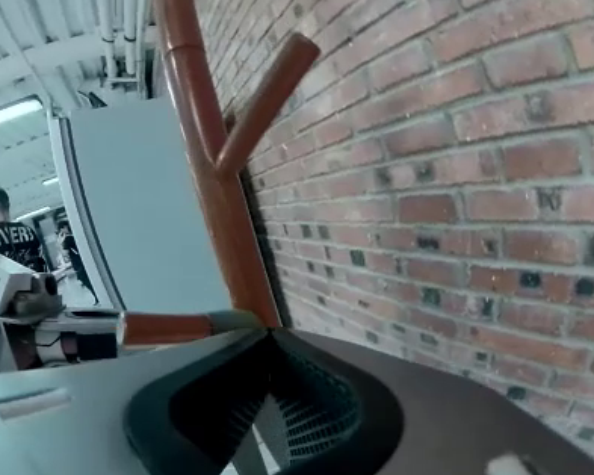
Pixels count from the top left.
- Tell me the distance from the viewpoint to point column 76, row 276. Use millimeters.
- 2108 millimeters
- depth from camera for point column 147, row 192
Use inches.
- 22.5 inches
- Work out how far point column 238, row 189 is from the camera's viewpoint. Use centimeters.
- 14.4 centimeters
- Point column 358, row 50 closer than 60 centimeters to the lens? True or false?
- True
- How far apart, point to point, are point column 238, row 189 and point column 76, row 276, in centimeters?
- 339.2 centimeters
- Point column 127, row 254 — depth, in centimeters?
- 55.3 centimeters
